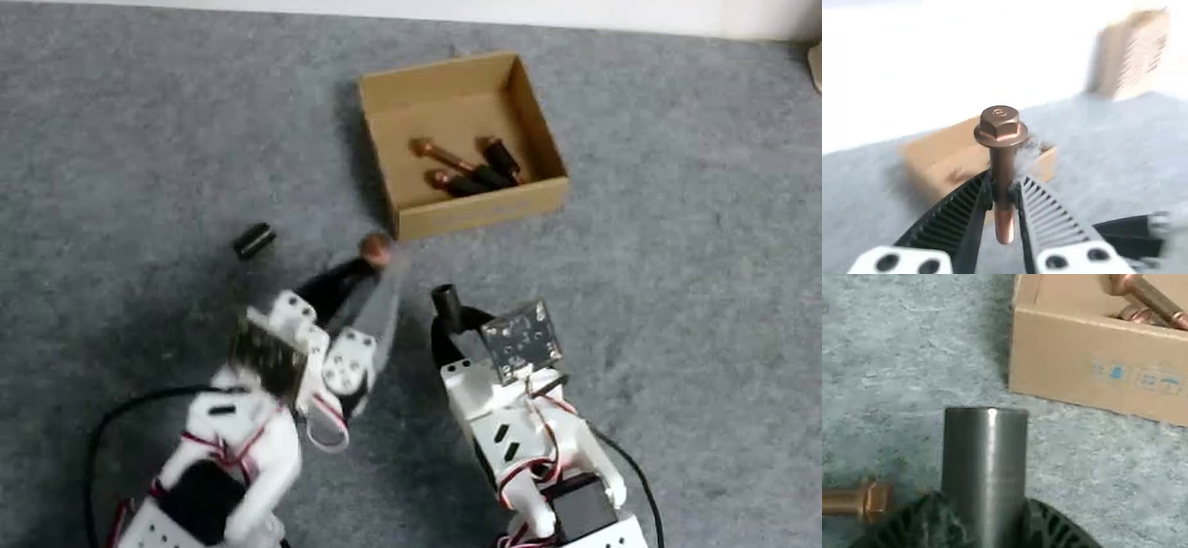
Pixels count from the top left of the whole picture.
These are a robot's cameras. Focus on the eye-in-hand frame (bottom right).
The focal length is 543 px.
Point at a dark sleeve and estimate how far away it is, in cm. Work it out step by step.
Pixel: (986, 487)
Edge pixels: (940, 490), (1025, 493)
Size in pixels = √((1025 - 940)² + (493 - 490)²) = 85 px
True size ≈ 2.0 cm
Depth = focal length × true size / size in pixels = 543 × 2.0 / 85 = 12.8 cm
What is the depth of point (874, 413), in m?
0.236
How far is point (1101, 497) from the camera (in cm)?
21.5
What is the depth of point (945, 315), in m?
0.281
